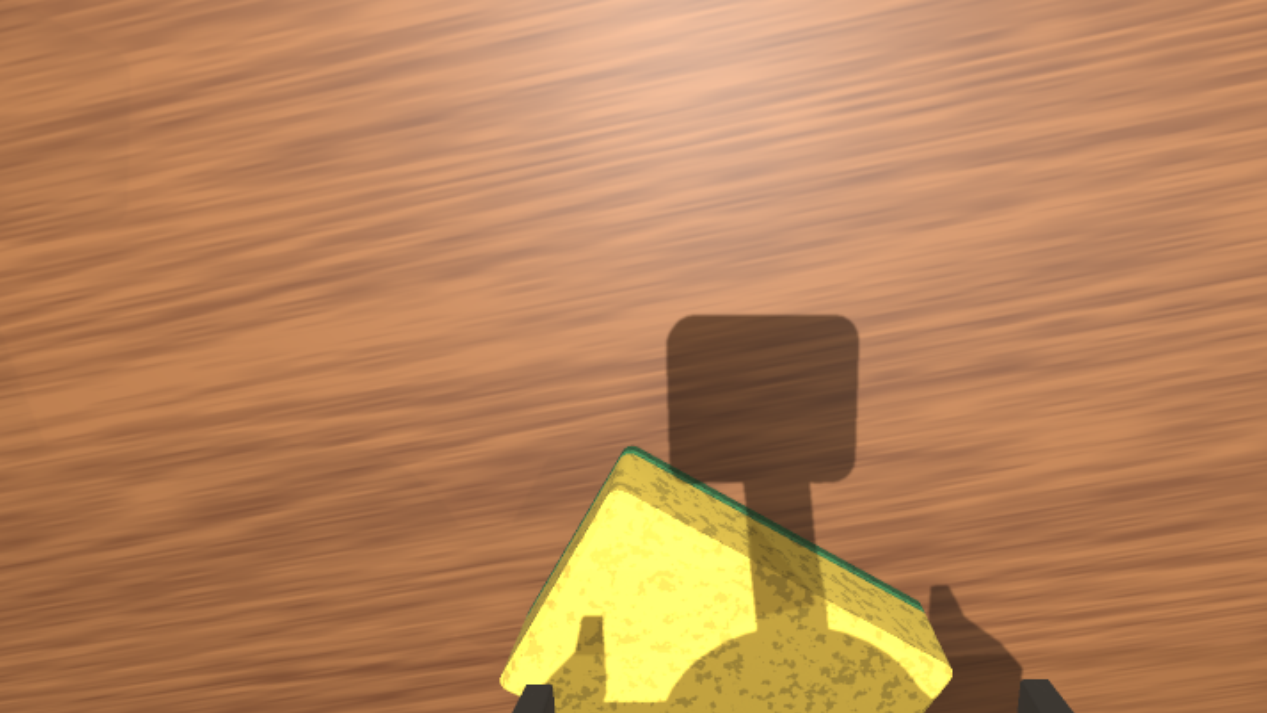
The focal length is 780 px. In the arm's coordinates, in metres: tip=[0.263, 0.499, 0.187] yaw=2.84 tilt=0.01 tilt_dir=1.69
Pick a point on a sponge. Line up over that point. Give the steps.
Sponge: pixel (727, 648)
Where the gripper would land: (758, 503)
Error right in the image ≈ -0.010 m
Error up in the image ≈ -0.026 m
Image right, in the arm's axes = (cos(yaw), sin(yaw)) = (cos(2.84), sin(2.84)) = (-0.955, 0.297)
Image up, in the arm's axes = (-sin(yaw), cos(yaw)) = (-0.297, -0.955)
Move = error right * image right + error up * image up = -0.010 * (-0.955, 0.297) + (-0.026) * (-0.297, -0.955) = (0.017, 0.022) m
Goal = tip + move = (0.263, 0.499) + (0.017, 0.022) = (0.280, 0.521) m
Distance to move = sqrt(0.017^2 + 0.022^2) = 0.028 m
Already lined up (within 0.02 m)? 0.028 >= 0.02, so no
